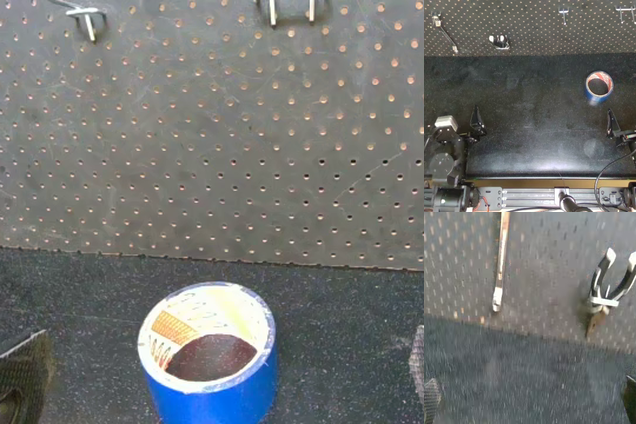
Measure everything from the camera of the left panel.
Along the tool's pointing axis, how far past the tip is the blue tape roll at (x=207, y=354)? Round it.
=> Approx. 14 cm.
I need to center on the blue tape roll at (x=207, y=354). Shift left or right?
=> Should be left.
